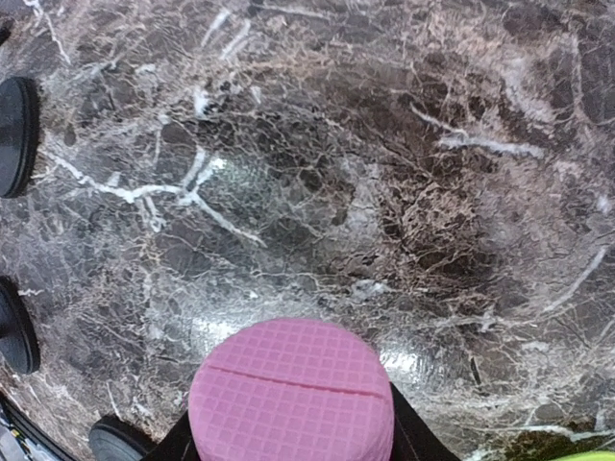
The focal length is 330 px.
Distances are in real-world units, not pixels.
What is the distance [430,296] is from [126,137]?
18.0cm

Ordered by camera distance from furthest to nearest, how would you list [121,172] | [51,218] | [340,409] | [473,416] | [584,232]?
1. [51,218]
2. [121,172]
3. [473,416]
4. [584,232]
5. [340,409]

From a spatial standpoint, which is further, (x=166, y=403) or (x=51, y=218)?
(x=51, y=218)

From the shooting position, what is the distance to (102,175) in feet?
0.58

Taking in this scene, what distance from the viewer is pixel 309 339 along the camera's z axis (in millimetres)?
77

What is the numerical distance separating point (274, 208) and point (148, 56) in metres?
0.12

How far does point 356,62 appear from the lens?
0.13 m

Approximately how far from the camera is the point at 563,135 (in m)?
0.10

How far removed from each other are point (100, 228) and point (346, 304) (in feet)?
0.52

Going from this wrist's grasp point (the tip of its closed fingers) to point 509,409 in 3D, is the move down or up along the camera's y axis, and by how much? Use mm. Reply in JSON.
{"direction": "down", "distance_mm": 40}

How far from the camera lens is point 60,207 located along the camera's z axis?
19.7 centimetres

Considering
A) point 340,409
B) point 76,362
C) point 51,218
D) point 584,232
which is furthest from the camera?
point 76,362

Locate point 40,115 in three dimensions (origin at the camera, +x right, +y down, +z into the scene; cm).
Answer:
(-20.3, -9.1, 19.3)

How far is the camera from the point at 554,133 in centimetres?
10.6

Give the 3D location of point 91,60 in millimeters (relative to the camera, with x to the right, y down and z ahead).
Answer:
(-138, -114, 170)

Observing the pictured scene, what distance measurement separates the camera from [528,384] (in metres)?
0.12

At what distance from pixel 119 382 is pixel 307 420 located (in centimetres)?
21.5

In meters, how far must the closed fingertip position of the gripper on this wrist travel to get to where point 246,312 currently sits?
0.07

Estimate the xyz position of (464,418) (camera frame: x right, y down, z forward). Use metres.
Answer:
(0.085, 0.096, 0.136)

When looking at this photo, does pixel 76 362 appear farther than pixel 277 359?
Yes

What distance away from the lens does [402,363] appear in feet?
0.46

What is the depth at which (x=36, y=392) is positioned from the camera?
27.6 centimetres

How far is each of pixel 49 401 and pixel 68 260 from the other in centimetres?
21.8

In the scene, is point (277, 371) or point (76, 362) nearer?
point (277, 371)

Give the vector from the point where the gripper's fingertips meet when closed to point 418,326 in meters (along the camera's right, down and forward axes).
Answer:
(0.053, -0.010, 0.043)

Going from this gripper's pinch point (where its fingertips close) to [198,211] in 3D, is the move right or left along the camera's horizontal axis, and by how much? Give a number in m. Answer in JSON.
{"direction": "left", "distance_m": 0.051}
